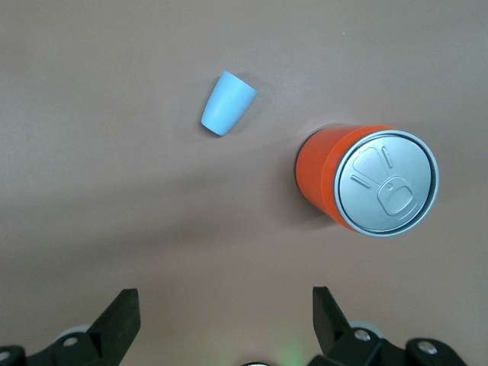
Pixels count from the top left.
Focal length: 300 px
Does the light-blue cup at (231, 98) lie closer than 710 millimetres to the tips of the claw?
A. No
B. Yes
B
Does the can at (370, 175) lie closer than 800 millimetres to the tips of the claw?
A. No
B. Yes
B
